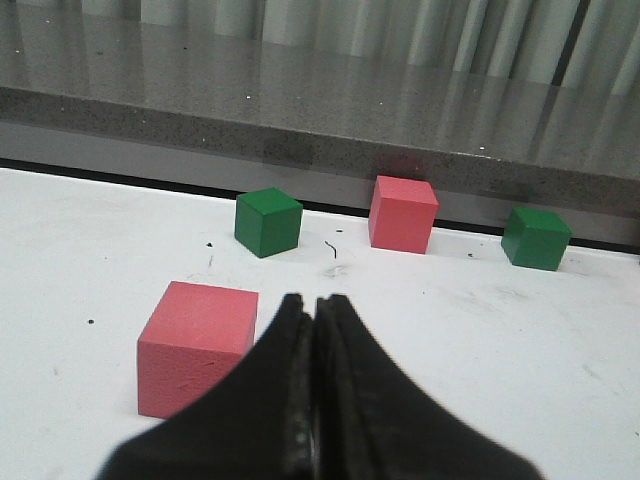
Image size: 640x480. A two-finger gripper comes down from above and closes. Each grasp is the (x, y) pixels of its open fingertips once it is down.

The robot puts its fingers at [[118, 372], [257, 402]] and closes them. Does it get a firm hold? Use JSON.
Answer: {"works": true}

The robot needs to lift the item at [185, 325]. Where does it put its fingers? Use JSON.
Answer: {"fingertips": [[134, 344], [269, 361]]}

